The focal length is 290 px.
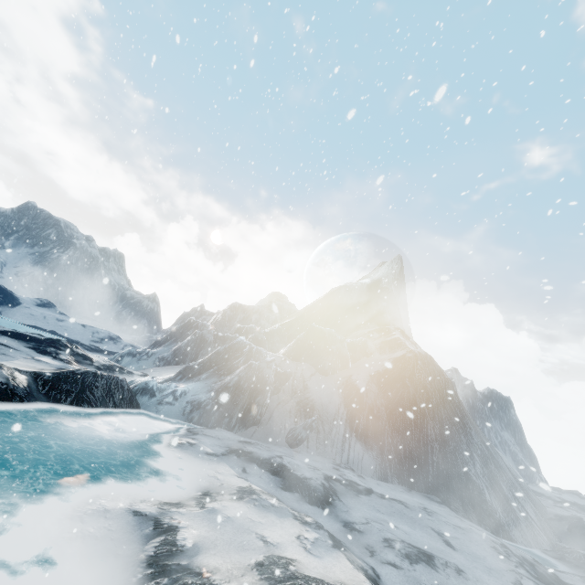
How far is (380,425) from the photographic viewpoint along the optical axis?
67.2 feet

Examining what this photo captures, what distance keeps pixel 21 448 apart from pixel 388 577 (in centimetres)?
980

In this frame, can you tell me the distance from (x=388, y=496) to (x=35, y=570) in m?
13.9

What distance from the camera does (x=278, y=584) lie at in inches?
181

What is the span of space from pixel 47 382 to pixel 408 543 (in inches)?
565

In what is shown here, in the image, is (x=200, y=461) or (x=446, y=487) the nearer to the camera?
(x=200, y=461)

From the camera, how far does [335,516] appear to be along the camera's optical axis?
967cm

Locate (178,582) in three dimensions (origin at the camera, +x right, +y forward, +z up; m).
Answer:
(-1.74, 4.48, -4.44)

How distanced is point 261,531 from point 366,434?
49.5 feet

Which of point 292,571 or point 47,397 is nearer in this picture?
point 292,571

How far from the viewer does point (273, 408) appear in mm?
20344

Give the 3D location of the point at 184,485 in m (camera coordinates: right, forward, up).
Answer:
(-3.10, 8.38, -5.54)

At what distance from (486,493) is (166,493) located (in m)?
19.5

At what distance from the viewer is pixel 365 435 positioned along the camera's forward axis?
19.7m

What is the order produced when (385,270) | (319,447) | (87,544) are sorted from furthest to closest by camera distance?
(385,270)
(319,447)
(87,544)

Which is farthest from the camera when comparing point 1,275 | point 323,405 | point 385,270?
point 1,275

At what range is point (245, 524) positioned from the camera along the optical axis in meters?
6.61

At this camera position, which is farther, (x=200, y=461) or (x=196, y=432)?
(x=196, y=432)

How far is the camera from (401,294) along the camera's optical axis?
2053 inches

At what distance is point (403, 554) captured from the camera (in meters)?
8.16

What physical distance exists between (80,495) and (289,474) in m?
7.23

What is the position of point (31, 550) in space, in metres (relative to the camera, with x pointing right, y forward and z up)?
(-3.99, 4.47, -3.95)

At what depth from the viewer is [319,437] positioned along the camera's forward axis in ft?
60.2
